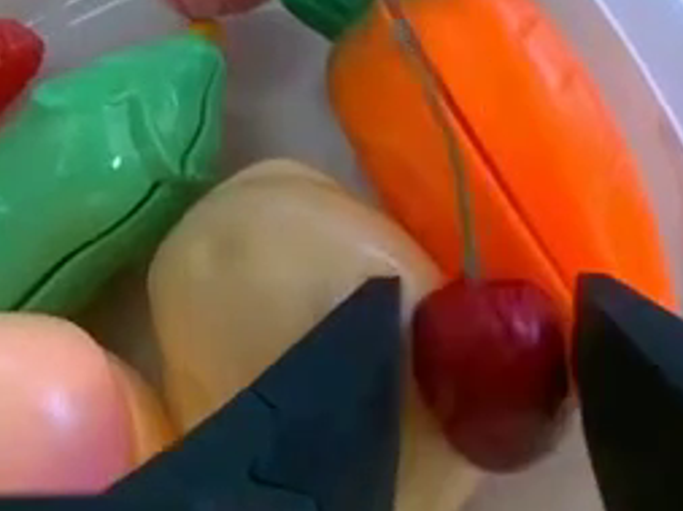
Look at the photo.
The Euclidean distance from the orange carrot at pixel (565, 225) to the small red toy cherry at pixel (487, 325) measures 2.4 centimeters.
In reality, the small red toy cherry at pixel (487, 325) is 1.8 centimeters wide.
